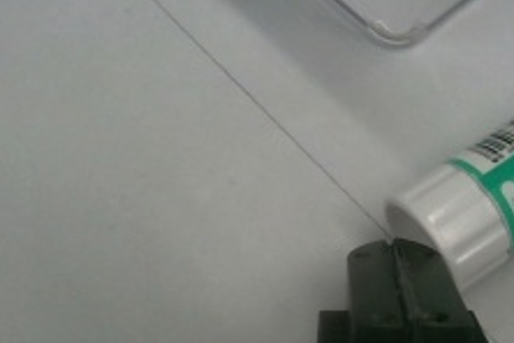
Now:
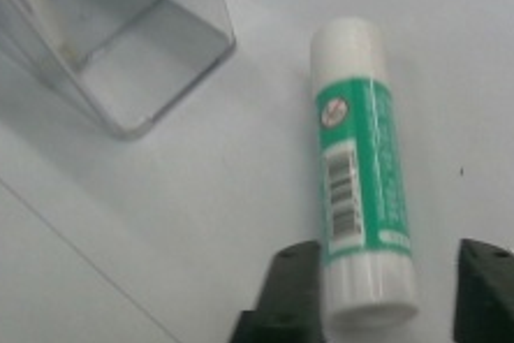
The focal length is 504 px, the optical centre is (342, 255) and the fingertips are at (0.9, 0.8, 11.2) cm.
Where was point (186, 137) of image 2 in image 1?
[471, 55]
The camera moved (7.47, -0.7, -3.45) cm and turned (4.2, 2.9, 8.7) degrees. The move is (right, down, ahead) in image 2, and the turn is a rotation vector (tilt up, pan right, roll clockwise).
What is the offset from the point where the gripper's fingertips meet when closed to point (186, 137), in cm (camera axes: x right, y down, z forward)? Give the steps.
Same point in image 1: (471, 55)
Lens distortion: small
With the camera's turn undone = (471, 55) rotated by (-4.2, -2.9, -8.7) degrees = (413, 84)
Parallax in x = 413 - 186 = 227 px
Pixels from centre = 413 - 342 = 71 px
Depth = (focal length · move right - pixels from centre · move ahead) / parallax = (504 · 7.47 - 71 · (-3.45)) / 227 = (3764.88 - (-244.95)) / 227 = 4009.83 / 227 = 17.7 cm
Right of the camera = (x - centre x) · depth / focal length = (186 - 342) · 17.7 / 504 = -5.5 cm
Down from the camera = (y - centre y) · depth / focal length = (137 - 255) · 17.7 / 504 = -4.1 cm
From the fingertips = (right, down, depth) - fingertips = (-5.5, -4.1, 17.7) - (0.9, 0.8, 11.2) = (-6.4, -4.9, 6.5) cm
Would the fingertips close on that exact spot? no
